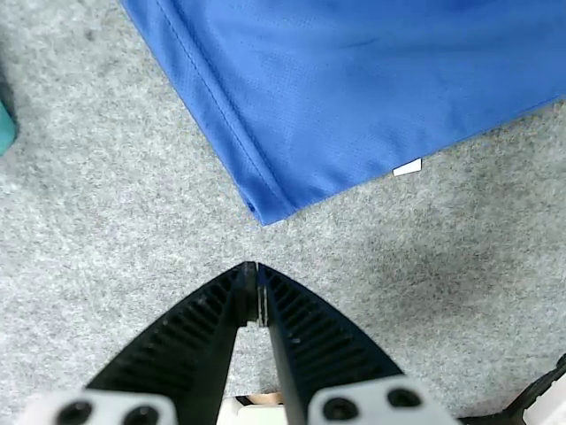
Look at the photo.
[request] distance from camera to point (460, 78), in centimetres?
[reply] Looks like 18.2 centimetres.
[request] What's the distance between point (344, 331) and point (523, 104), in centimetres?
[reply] My estimate is 15.4 centimetres.
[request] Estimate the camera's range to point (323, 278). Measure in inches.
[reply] Approximately 9.2 inches.
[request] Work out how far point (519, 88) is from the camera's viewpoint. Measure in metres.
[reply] It's about 0.183 metres away.
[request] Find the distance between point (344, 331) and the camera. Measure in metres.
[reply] 0.095 metres or so.
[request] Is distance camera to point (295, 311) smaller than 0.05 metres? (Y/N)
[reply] N
